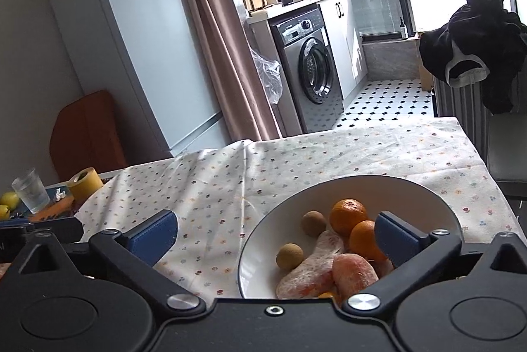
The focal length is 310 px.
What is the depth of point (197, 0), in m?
1.175
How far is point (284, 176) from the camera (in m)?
0.457
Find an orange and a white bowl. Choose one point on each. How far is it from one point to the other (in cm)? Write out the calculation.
Orange: pixel (349, 212), depth ≈ 29.4 cm
White bowl: pixel (406, 199), depth ≈ 29.3 cm
Offset in the image plane ≈ 6.3 cm
Depth offset = 29.4 − 29.3 = 0.1 cm
Distance = √(offset in the image plane² + depth offset²) = √(6.3² + 0.1²) = 6.3 cm
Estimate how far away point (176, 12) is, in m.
1.126
